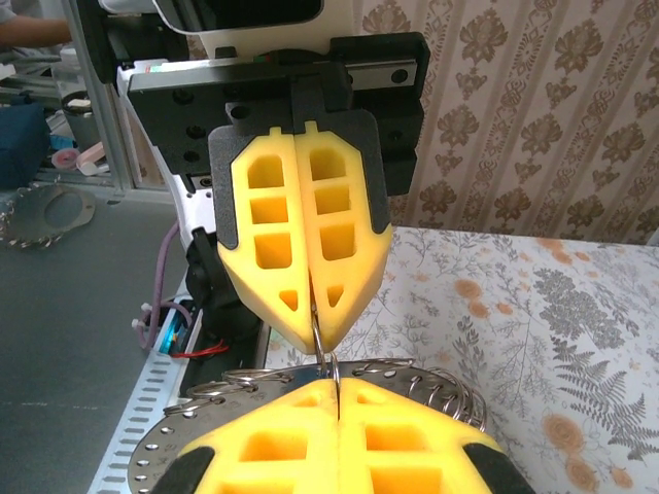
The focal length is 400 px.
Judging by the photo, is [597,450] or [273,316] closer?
[273,316]

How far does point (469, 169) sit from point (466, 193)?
0.051 metres

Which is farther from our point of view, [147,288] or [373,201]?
[147,288]

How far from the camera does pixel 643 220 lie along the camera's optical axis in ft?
2.506

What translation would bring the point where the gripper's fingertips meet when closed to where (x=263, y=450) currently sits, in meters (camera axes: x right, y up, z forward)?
(-0.014, -0.001, -0.021)

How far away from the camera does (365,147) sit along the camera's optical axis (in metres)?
0.124

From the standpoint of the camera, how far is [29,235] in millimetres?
582

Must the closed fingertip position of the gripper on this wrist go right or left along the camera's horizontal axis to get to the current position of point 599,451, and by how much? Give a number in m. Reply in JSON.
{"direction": "right", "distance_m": 0.271}

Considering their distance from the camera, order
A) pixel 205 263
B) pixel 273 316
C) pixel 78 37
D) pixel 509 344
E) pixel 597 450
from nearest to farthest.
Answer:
pixel 273 316, pixel 205 263, pixel 597 450, pixel 509 344, pixel 78 37

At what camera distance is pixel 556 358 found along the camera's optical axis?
49.3cm

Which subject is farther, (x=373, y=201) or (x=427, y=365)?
(x=427, y=365)

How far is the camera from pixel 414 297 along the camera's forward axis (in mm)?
558

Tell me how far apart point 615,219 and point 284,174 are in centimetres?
85.1

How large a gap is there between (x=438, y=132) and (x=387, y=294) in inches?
11.57

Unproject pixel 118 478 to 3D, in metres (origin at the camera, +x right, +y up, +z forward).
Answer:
(-0.188, -0.204, 0.349)

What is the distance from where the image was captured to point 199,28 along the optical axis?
0.116 meters

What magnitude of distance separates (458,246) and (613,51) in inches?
14.12

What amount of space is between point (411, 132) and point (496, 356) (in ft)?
1.354

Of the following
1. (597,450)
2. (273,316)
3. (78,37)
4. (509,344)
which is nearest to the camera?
(273,316)

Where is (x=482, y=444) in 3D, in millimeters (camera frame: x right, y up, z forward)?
(24, -32, 64)

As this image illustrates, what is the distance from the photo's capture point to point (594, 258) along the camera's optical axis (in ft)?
2.178

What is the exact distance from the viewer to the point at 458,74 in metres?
0.606

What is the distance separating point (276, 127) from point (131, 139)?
2.106 feet

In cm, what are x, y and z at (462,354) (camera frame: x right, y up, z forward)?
(15.8, -13.1, 48.7)

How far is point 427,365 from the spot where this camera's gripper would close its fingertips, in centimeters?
40.7

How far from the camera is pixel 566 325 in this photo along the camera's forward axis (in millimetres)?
539

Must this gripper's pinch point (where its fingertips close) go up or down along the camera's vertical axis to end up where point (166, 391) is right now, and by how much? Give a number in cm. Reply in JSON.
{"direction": "down", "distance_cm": 11.6}
